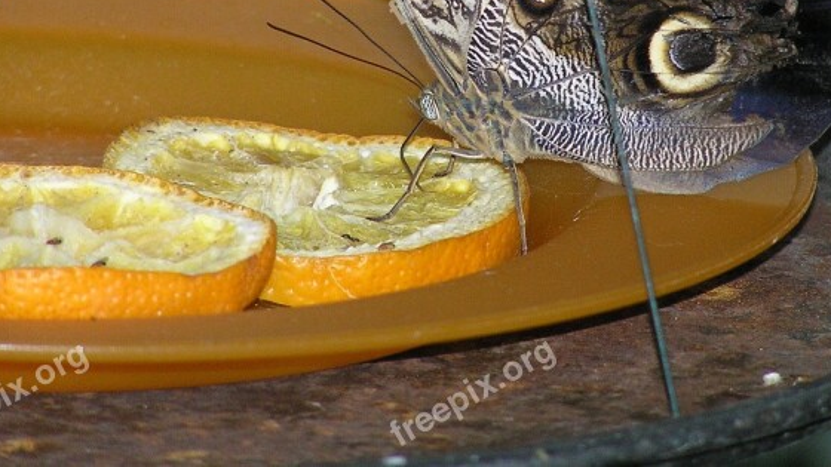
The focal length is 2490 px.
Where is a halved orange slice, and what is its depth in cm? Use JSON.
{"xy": [339, 202], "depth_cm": 39.7}
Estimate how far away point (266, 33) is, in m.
0.44
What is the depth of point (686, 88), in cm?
42.1
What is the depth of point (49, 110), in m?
0.43
